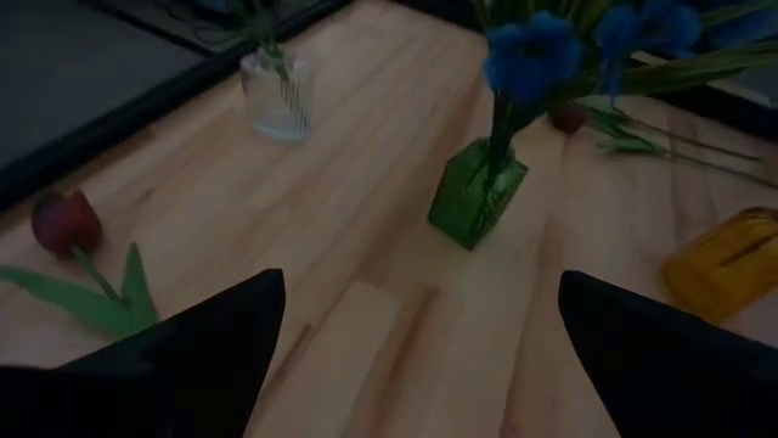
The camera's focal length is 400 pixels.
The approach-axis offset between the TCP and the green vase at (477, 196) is 8.2 inches.
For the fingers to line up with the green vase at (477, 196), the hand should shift 2.3 inches right.
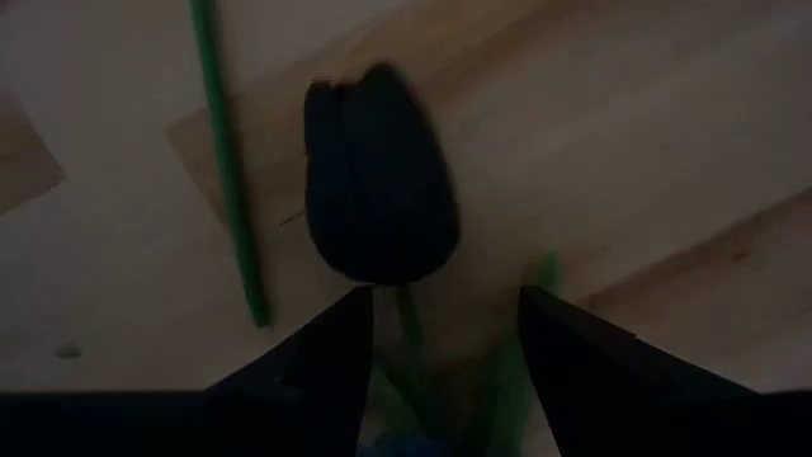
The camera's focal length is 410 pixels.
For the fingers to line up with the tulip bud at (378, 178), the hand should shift 0.7 inches left.
